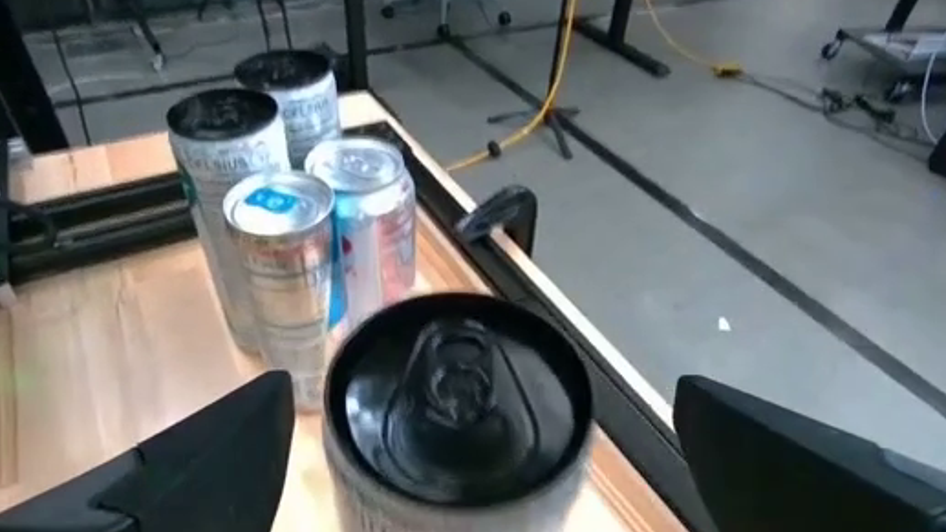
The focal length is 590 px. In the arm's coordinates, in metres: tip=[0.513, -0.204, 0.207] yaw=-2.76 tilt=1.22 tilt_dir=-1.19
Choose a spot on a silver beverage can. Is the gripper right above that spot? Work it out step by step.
Silver beverage can: at (460, 421)
Spot straight below the gripper: (495, 424)
Error right in the image ≈ -0.007 m
Error up in the image ≈ 0.001 m
Image right, in the arm's axes = (cos(yaw), sin(yaw)) = (cos(-2.76), sin(-2.76)) = (-0.928, -0.372)
Image up, in the arm's axes = (-sin(yaw), cos(yaw)) = (0.372, -0.928)
Move = error right * image right + error up * image up = -0.007 * (-0.928, -0.372) + 0.001 * (0.372, -0.928) = (0.007, 0.002) m
Target = tip + move = (0.513, -0.204) + (0.007, 0.002) = (0.520, -0.202) m
Length of the move = sqrt(0.007^2 + 0.002^2) = 0.007 m
Lined up (within 0.02 m)? 0.007 < 0.02, so yes
